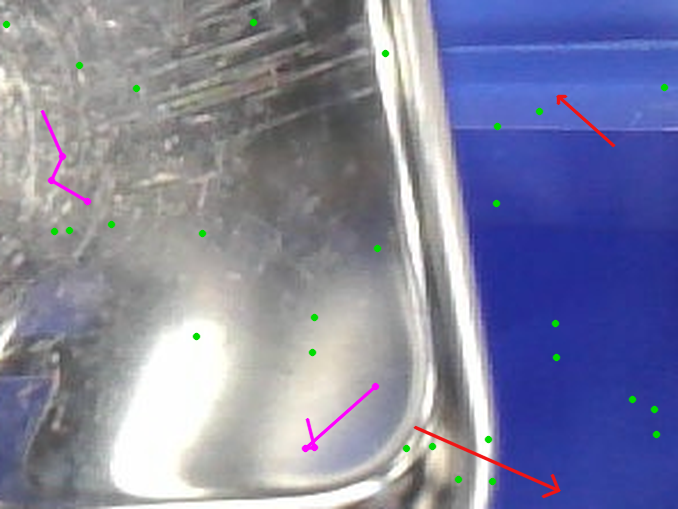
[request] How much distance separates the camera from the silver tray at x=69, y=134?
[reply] approximately 6.5 inches
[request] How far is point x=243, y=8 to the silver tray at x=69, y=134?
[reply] approximately 1.4 inches
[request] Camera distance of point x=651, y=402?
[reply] approximately 21.0 inches
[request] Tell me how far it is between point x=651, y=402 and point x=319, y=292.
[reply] approximately 16.4 inches
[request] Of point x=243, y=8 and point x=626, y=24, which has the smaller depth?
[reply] point x=243, y=8
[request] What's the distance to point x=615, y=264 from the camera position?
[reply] approximately 23.3 inches
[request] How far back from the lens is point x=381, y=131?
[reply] approximately 5.5 inches
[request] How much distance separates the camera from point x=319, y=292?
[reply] approximately 5.9 inches
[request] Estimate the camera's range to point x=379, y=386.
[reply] approximately 5.8 inches
